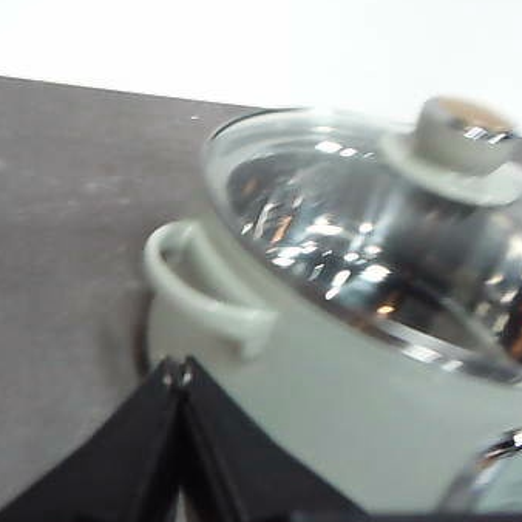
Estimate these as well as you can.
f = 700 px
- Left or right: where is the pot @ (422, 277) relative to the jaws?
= right
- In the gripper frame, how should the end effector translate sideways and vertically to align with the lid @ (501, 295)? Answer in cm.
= right by 19.6 and down by 11.1
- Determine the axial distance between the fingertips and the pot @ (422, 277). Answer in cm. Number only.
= 29.9
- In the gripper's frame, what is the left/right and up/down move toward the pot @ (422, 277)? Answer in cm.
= right by 15.6 and down by 10.9
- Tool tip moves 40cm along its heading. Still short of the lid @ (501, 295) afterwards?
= no
